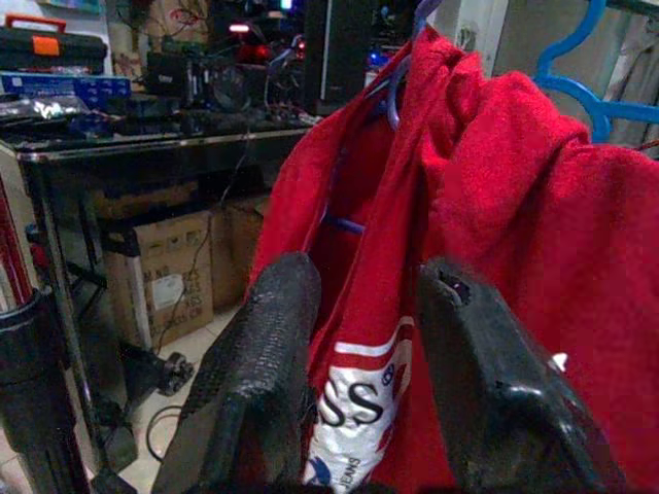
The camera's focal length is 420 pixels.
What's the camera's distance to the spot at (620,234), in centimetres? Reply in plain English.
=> The distance from the camera to the spot at (620,234) is 13.9 cm.
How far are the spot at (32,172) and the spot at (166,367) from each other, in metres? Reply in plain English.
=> The 3D distance between the spot at (32,172) and the spot at (166,367) comes to 0.574 m.
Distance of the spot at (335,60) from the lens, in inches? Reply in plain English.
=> The spot at (335,60) sits 37.1 in from the camera.
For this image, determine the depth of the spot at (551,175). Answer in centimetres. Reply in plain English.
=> From the viewpoint of this photo, the spot at (551,175) is 15.1 cm away.
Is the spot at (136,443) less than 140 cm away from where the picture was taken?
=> yes
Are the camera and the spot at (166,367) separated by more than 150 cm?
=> no
